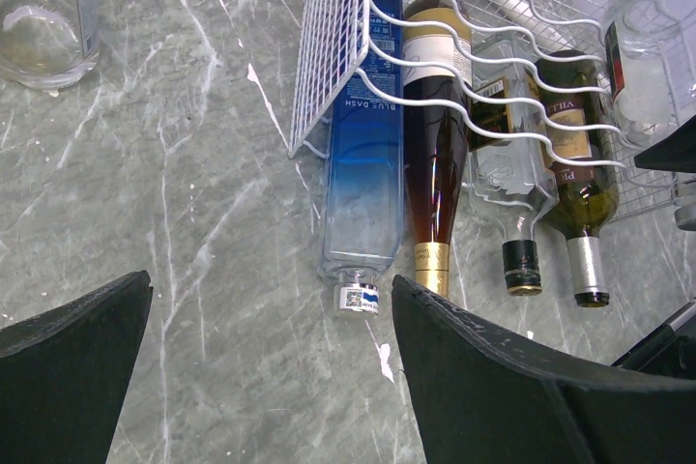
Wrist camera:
Q1. Suppose the wine bottle near [585, 208] is slid to the left in the camera's view while the gripper stays still. Relative to the gripper, is the wine bottle near [585, 208] moving toward it or away from it? Answer in JSON.
A1. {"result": "toward it"}

Q2. If a tag for the gripper must sit beside it facing away from the wine bottle near [585, 208], should it go on the gripper's right or left side? Answer in JSON.
A2. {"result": "left"}

Q3. If the gripper was sweeping rightward in the camera view to line up with the racked blue bottle near [365, 193] and stopped now, which describes its error, overshot or stopped short? Answer in JSON.
A3. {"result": "stopped short"}

